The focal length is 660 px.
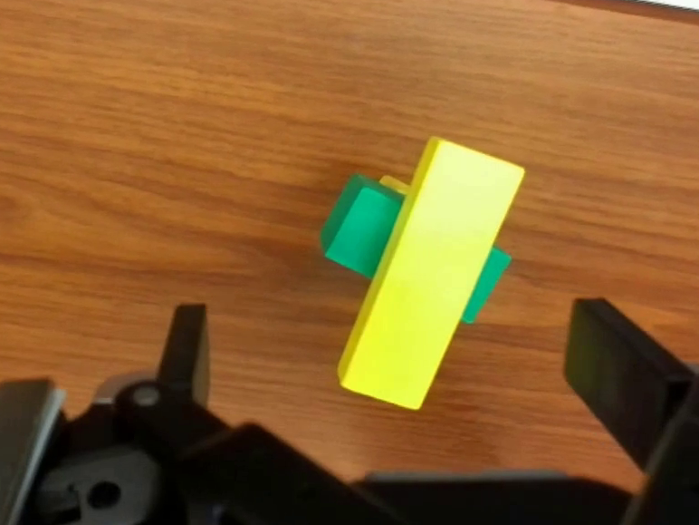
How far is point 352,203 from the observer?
0.23m

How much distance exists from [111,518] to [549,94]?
0.24 m

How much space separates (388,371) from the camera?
0.745 ft

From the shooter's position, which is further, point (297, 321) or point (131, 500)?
point (297, 321)

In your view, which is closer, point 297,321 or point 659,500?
point 659,500

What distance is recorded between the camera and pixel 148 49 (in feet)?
0.87

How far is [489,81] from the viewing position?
28.3 cm

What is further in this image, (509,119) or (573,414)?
(573,414)

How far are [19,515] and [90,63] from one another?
0.730 feet

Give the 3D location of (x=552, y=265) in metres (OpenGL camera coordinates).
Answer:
(0.091, -0.001, -0.310)

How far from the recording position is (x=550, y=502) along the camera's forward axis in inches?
3.77

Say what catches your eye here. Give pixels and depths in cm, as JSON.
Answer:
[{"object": "long yellow block", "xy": [436, 268], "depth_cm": 21.9}, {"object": "green block", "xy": [364, 228], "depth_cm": 23.3}]

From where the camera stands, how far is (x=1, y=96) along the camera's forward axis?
0.26m

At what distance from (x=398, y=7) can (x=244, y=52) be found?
6.5 cm

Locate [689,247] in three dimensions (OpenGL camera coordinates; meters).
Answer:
(0.151, 0.007, -0.316)

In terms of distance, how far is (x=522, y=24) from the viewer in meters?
0.28

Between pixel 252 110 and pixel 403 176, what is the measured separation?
7.1 centimetres

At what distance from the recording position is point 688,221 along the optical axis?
0.31 meters
